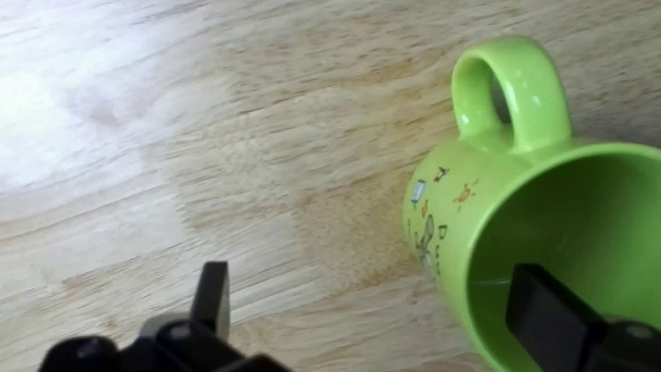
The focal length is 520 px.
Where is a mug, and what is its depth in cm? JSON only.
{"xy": [602, 210], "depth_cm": 21.9}
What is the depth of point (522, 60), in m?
0.167
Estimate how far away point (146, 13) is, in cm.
23.8
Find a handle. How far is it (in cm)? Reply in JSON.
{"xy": [510, 58], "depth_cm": 16.8}
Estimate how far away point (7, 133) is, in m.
0.255
